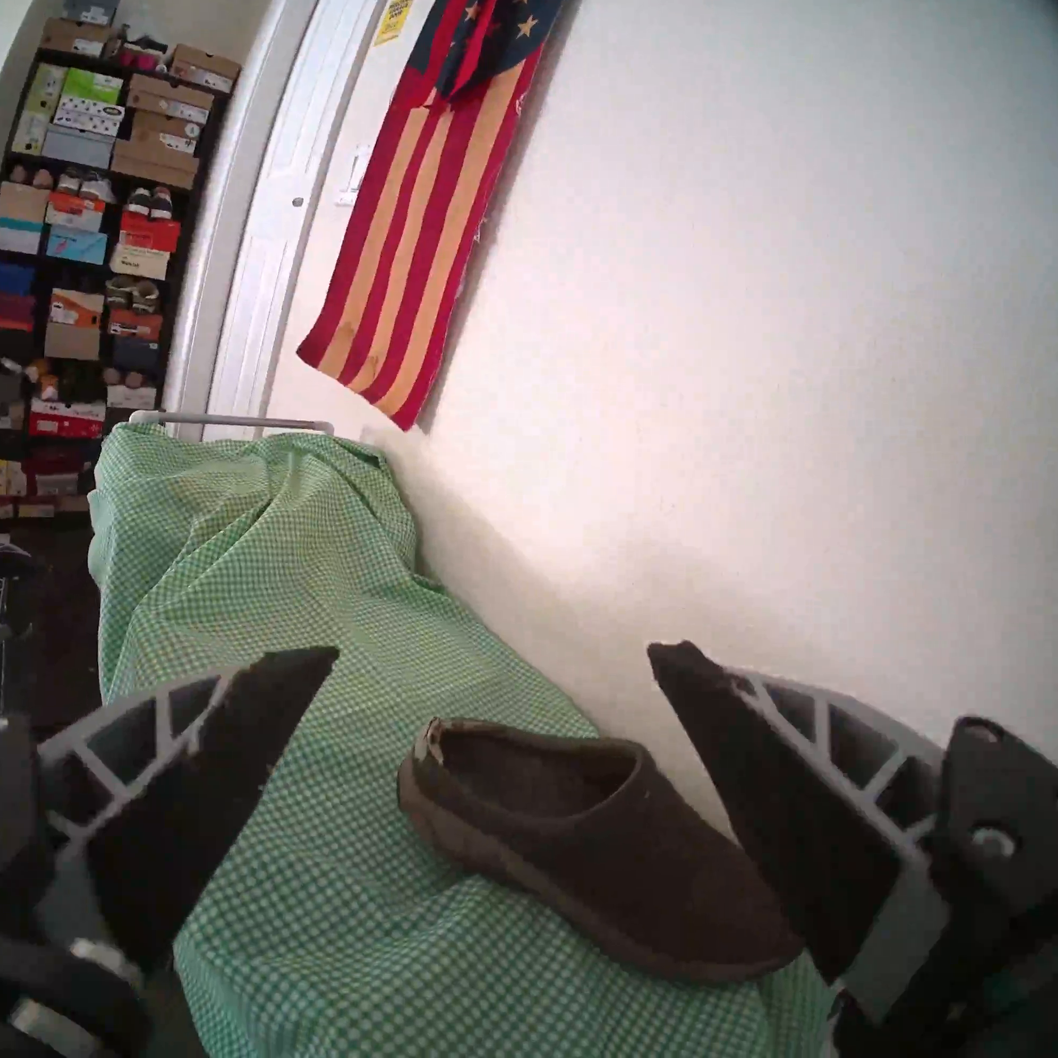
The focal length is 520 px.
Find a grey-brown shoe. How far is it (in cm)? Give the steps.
Location: (575, 820)
Endpoints: (564, 917), (656, 767)
Apparent size = sqrt((656 - 564)**2 + (917 - 767)**2) = 176 px
True size ~ 9.6 cm
Distance = focal length * true size / apparent size = 520 * 9.6 / 176 = 28.4 cm
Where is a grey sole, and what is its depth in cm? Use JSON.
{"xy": [442, 828], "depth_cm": 28.2}
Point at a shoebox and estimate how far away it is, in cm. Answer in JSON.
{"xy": [149, 93], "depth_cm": 143.2}
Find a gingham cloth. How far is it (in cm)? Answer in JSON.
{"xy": [334, 938], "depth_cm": 22.3}
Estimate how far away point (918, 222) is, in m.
0.290
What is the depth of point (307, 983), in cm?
19.1
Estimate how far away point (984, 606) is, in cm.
26.8
